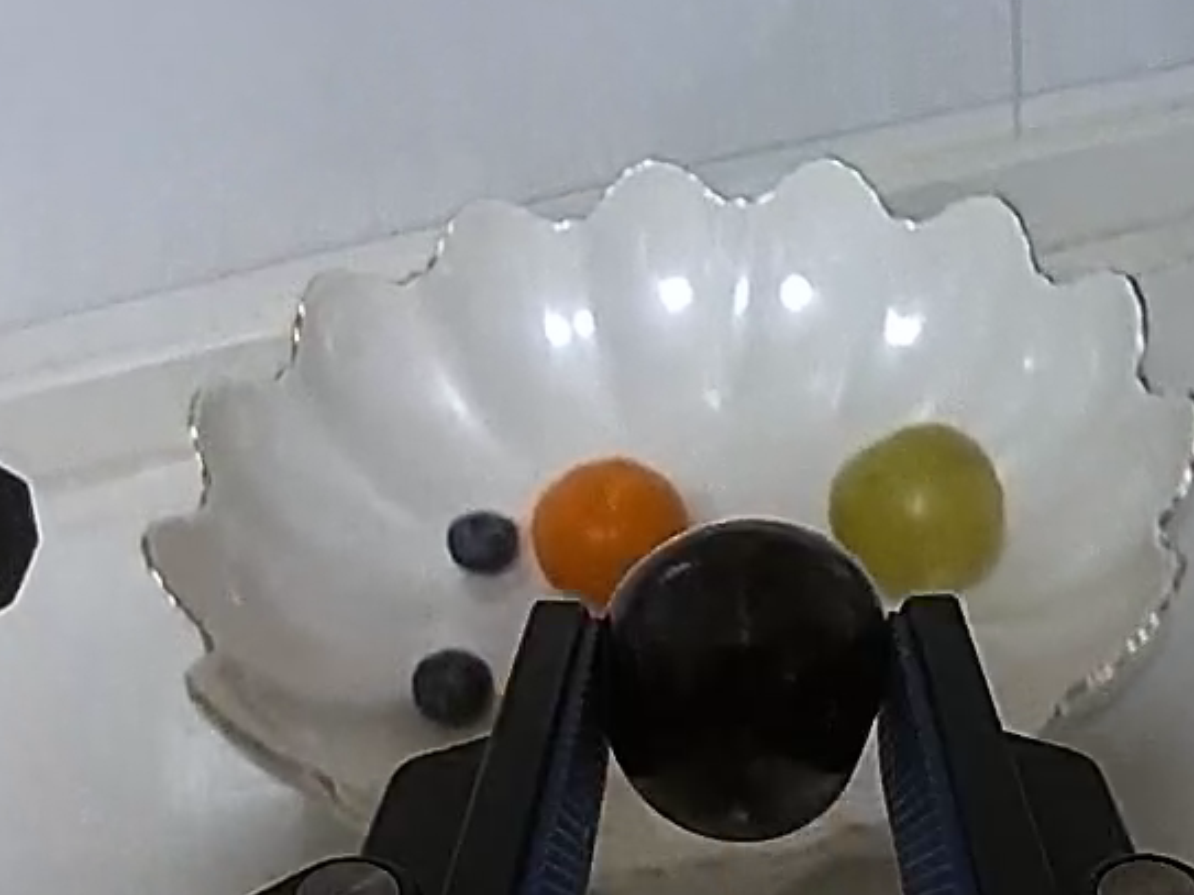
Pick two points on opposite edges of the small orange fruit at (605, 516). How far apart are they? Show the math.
True span ≈ 4.3 cm
Edges: (543, 574), (655, 471)
Span in pixels = sqrt((655 - 543)^2 + (574 - 471)^2) = 152 px
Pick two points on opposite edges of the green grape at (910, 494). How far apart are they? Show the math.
True span ≈ 4.8 cm
Edges: (868, 447), (984, 577)
Span in pixels = sqrt((984 - 868)^2 + (577 - 447)^2) = 174 px
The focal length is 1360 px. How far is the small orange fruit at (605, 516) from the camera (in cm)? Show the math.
Depth = focal length * true span / span in pixels = 1360 * 4.3 / 152 = 38.5 cm
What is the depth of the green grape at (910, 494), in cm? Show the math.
Depth = focal length * true span / span in pixels = 1360 * 4.8 / 174 = 37.5 cm
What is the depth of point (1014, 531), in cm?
37.5
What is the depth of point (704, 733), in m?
0.111
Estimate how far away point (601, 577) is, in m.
0.369
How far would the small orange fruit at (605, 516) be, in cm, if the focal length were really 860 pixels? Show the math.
Depth = focal length * true span / span in pixels = 860 * 4.3 / 152 = 24.3 cm
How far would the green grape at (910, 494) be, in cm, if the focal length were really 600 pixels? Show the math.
Depth = focal length * true span / span in pixels = 600 * 4.8 / 174 = 16.6 cm
